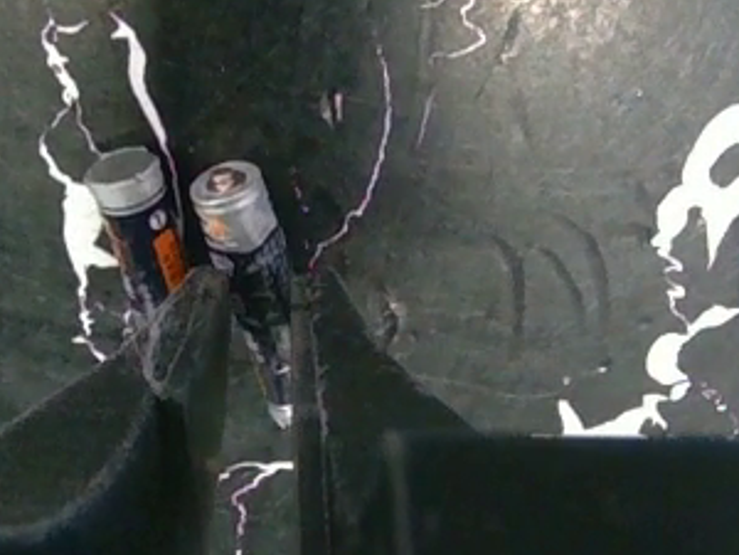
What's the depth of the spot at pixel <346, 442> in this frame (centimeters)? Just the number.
8.5
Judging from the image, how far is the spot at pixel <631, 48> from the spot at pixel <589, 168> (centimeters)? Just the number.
1.9
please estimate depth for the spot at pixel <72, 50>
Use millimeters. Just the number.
137
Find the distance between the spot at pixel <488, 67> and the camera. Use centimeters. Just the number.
14.0
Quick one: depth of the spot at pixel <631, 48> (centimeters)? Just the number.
13.9
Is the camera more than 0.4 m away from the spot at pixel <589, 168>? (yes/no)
No.
